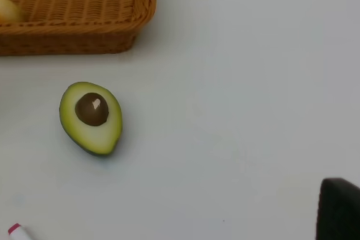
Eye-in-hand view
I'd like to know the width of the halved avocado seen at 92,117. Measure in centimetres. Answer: 7.2 centimetres
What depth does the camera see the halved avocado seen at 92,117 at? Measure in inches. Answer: 17.3 inches
